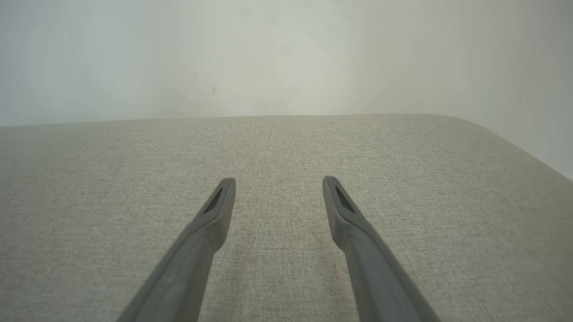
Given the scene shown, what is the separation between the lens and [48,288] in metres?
0.12

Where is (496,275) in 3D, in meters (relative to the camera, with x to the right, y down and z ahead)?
(0.127, 0.060, 0.128)

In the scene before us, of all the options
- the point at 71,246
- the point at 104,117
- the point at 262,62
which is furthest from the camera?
the point at 104,117

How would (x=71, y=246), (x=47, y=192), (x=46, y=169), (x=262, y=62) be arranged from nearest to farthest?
(x=71, y=246), (x=47, y=192), (x=46, y=169), (x=262, y=62)

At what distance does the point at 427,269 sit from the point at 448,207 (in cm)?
6.8

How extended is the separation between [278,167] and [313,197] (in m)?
0.05

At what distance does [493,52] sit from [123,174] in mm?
674

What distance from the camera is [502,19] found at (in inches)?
15.71

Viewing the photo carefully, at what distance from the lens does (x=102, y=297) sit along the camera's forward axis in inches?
4.62

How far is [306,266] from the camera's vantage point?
132mm

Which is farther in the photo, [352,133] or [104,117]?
[104,117]

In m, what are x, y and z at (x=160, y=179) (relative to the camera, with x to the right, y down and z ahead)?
(-0.114, 0.001, 0.195)

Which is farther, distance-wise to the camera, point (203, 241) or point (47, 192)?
point (47, 192)

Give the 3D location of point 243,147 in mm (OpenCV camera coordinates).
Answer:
(-48, -34, 244)

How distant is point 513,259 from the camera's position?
0.14 metres

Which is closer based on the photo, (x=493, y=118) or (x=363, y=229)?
(x=363, y=229)

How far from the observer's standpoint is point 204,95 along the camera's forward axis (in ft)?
1.59

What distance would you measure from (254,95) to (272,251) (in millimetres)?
421

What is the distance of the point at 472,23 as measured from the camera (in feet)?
1.33

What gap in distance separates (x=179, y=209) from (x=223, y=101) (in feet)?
1.27

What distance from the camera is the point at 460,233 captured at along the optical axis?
152mm

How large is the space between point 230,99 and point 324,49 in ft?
0.73

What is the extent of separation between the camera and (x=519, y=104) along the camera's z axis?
48.9cm
